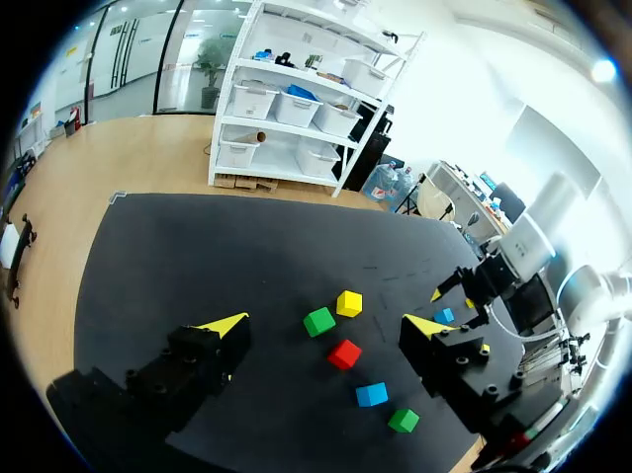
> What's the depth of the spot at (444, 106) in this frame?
Looks like 6.6 feet.
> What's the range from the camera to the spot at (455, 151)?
8.4 feet.
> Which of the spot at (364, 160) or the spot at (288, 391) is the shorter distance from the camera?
The spot at (288, 391) is nearer.
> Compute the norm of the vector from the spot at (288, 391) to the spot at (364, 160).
Close to 6.4 feet.
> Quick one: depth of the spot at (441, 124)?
About 7.3 feet from the camera.
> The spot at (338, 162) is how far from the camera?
About 6.0 feet.
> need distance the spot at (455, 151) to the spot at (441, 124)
Approximately 1.9 feet.
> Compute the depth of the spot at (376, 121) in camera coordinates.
It's roughly 4.7 feet from the lens.
